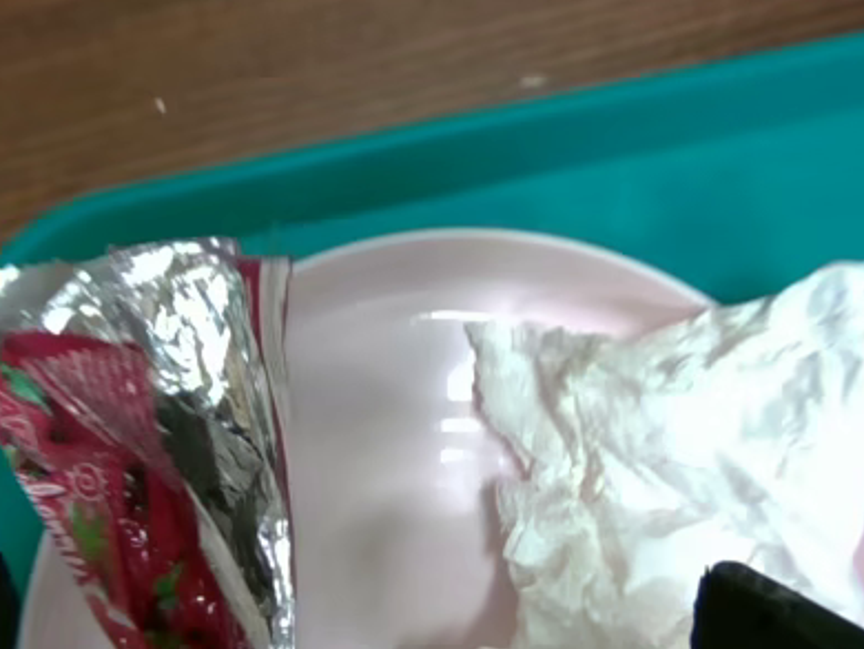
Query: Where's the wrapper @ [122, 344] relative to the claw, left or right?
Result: left
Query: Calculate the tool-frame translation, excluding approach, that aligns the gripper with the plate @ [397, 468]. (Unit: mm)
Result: right: 10 mm / down: 26 mm
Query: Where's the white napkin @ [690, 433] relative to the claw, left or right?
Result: right
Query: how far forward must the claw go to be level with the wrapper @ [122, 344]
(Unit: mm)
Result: approx. 38 mm
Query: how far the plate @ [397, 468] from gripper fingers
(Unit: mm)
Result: approx. 68 mm
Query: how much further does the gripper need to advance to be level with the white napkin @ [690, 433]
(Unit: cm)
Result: approx. 4.6 cm
